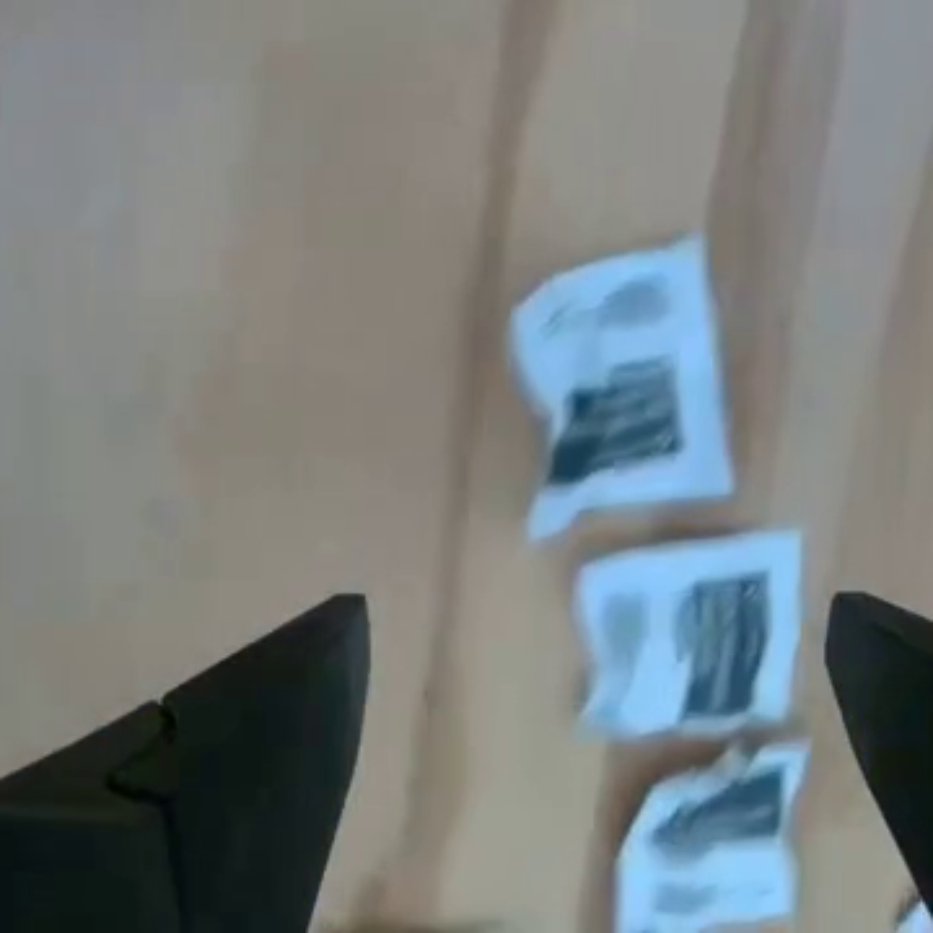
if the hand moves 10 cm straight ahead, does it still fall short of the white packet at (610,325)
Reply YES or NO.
NO
